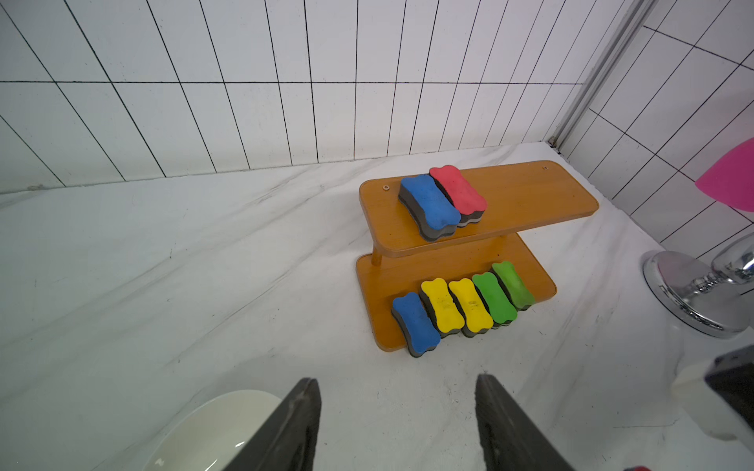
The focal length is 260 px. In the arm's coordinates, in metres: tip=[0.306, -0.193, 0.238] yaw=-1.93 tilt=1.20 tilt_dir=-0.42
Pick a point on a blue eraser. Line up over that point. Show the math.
Blue eraser: pixel (420, 332)
Where the gripper would land: (352, 450)
Offset right in the picture: about 0.068 m
Offset up in the picture: about 0.103 m
Picture right, in the arm's axes = (cos(yaw), sin(yaw)) = (cos(-1.93), sin(-1.93)) = (-0.352, -0.936)
Picture up, in the arm's axes = (-sin(yaw), cos(yaw)) = (0.936, -0.352)
Move = offset right * picture right + offset up * picture up = 0.068 * (-0.352, -0.936) + 0.103 * (0.936, -0.352) = (0.072, -0.100) m
New position = tip + move = (0.306, -0.193) + (0.072, -0.100) = (0.378, -0.293) m
Distance to move = sqrt(0.072^2 + (-0.100)^2) = 0.123 m
Lined up to begin with (within 0.02 m)? 0.123 >= 0.02, so no
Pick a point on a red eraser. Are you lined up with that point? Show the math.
Red eraser: pixel (467, 200)
Where the gripper would land: (352, 450)
Offset right in the picture: about 0.090 m
Offset up in the picture: about 0.179 m
Picture right, in the arm's axes = (cos(yaw), sin(yaw)) = (cos(-1.93), sin(-1.93)) = (-0.352, -0.936)
Picture up, in the arm's axes = (-sin(yaw), cos(yaw)) = (0.936, -0.352)
Move = offset right * picture right + offset up * picture up = 0.090 * (-0.352, -0.936) + 0.179 * (0.936, -0.352) = (0.136, -0.147) m
New position = tip + move = (0.306, -0.193) + (0.136, -0.147) = (0.442, -0.340) m
Distance to move = sqrt(0.136^2 + (-0.147)^2) = 0.200 m
Lined up (within 0.02 m)? 0.200 >= 0.02, so no
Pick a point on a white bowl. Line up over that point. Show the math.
White bowl: pixel (208, 439)
Where the gripper would land: (352, 450)
Offset right in the picture: about -0.126 m
Offset up in the picture: about 0.004 m
Picture right, in the arm's axes = (cos(yaw), sin(yaw)) = (cos(-1.93), sin(-1.93)) = (-0.352, -0.936)
Picture up, in the arm's axes = (-sin(yaw), cos(yaw)) = (0.936, -0.352)
Move = offset right * picture right + offset up * picture up = -0.126 * (-0.352, -0.936) + 0.004 * (0.936, -0.352) = (0.048, 0.117) m
New position = tip + move = (0.306, -0.193) + (0.048, 0.117) = (0.354, -0.076) m
Distance to move = sqrt(0.048^2 + 0.117^2) = 0.126 m
Lined up to begin with (within 0.02 m)? 0.126 >= 0.02, so no
